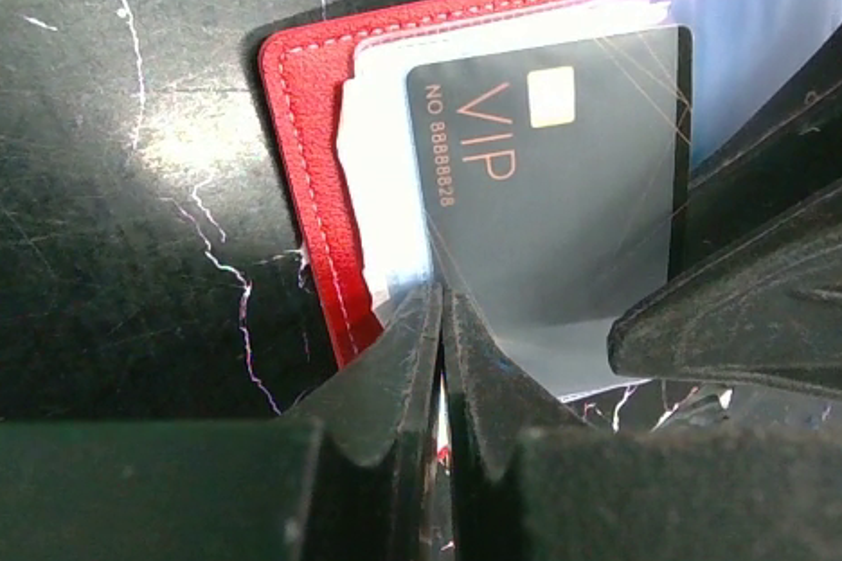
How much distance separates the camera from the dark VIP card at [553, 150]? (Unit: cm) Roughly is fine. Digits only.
14
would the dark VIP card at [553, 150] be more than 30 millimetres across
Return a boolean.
true
